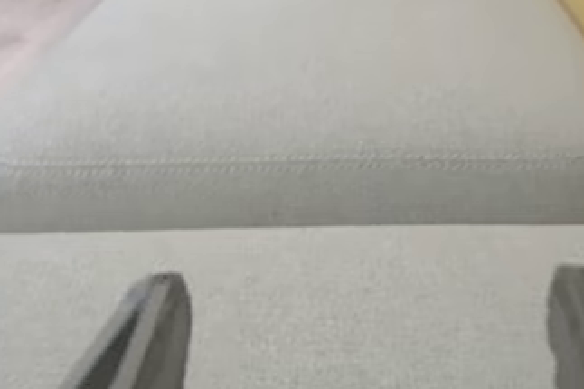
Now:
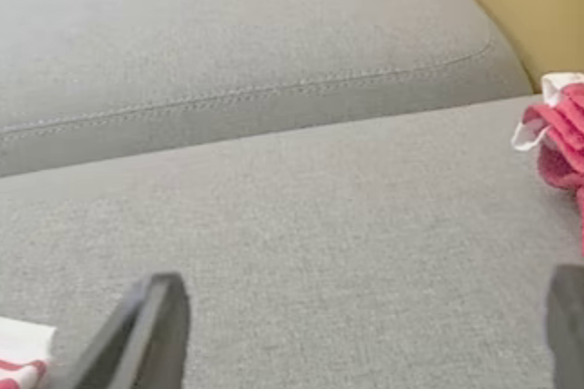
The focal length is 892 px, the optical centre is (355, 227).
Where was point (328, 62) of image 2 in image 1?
[455, 139]
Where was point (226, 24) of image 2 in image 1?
[358, 81]
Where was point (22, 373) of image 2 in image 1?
out of view
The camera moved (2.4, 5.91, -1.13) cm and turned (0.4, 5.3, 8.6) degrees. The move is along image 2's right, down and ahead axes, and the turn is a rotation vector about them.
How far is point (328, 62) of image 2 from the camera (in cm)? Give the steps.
Match in image 1: (455, 139)
Lens distortion: small
With the camera's turn undone = (455, 139) rotated by (-0.4, -5.3, -8.6) degrees = (359, 138)
Parallax in y = 138 - 62 = 76 px
Pixels from centre = 138 - 227 = -89 px
Depth = (focal length × move down - pixels from centre × move ahead) / parallax = (892 × 5.91 - (-89) × (-1.13)) / 76 = (5271.72 - 100.57) / 76 = 5171.15 / 76 = 68.0 cm
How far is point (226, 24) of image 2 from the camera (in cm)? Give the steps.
Match in image 1: (358, 81)
Lens distortion: small
With the camera's turn undone = (358, 81) rotated by (-0.4, -5.3, -8.6) degrees = (254, 94)
Parallax in y = 94 - 24 = 70 px
Pixels from centre = 94 - 227 = -133 px
Depth = (focal length × move down - pixels from centre × move ahead) / parallax = (892 × 5.91 - (-133) × (-1.13)) / 70 = (5271.72 - 150.29) / 70 = 5121.43 / 70 = 73.2 cm
